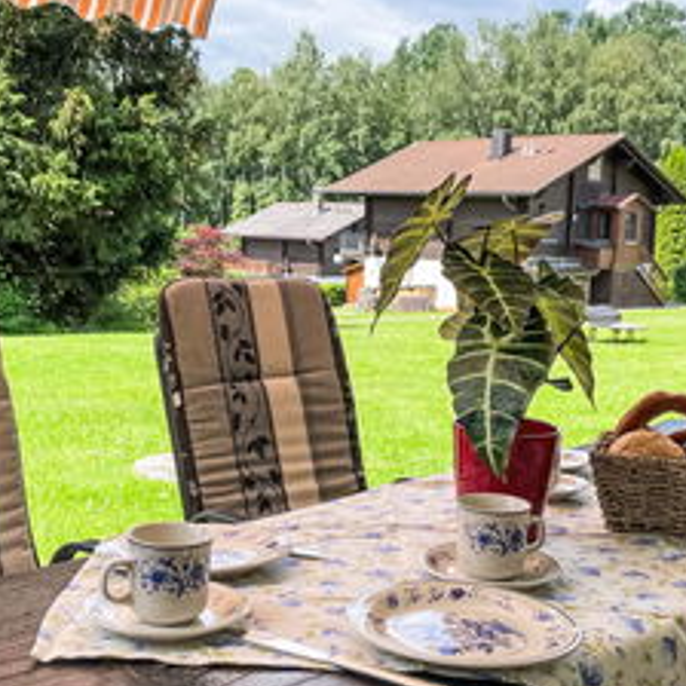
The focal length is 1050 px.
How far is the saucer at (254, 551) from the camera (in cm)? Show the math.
Edges: (209, 562), (289, 544)
Actual size ≈ 10.9 cm
Size in the image = √((289 − 209)² + (562 − 544)²) = 82 px
Distance from the camera = focal length × actual size / size in the image = 1050 × 10.9 / 82 = 139.6 cm
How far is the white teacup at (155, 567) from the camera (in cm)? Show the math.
Edges: (99, 575), (209, 575)
Actual size ≈ 11.3 cm
Size in the image = 209 − 99 = 110 px
Distance from the camera = focal length × actual size / size in the image = 1050 × 11.3 / 110 = 107.9 cm
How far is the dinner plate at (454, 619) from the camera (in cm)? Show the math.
Edges: (353, 615), (581, 636)
Actual size ≈ 23.9 cm
Size in the image = √((581 − 353)² + (636 − 615)²) = 229 px
Distance from the camera = focal length × actual size / size in the image = 1050 × 23.9 / 229 = 109.6 cm
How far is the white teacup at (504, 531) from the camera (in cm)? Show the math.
Edges: (499, 493), (499, 581)
Actual size ≈ 10.6 cm
Size in the image = 581 − 493 = 88 px
Distance from the camera = focal length × actual size / size in the image = 1050 × 10.6 / 88 = 126.5 cm
